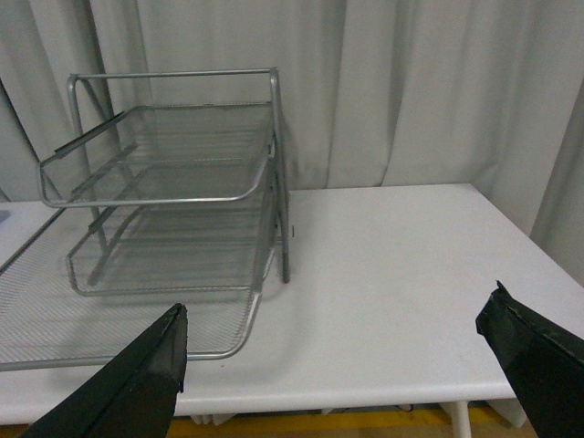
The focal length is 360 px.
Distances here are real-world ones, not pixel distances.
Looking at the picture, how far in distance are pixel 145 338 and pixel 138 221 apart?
0.63m

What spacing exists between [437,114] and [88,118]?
0.63 meters

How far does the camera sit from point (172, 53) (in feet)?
1.95

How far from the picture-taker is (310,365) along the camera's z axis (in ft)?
1.30

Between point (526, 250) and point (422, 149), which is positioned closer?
point (526, 250)

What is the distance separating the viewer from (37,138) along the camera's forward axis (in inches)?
26.35

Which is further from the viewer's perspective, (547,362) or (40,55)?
(40,55)

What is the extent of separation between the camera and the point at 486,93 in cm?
65.6

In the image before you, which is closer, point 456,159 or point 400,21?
point 400,21

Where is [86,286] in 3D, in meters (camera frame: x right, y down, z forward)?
(-0.283, 0.087, 0.494)

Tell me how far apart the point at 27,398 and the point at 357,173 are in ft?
2.02

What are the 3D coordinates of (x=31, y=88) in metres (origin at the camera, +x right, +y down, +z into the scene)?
(-0.450, -0.233, 0.620)

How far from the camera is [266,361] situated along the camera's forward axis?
15.83 inches

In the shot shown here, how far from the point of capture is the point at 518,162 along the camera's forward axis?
67.6 cm

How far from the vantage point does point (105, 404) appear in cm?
6.5

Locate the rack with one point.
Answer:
[173,201]

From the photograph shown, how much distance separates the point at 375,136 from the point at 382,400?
0.48 m

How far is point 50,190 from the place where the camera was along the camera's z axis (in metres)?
0.41
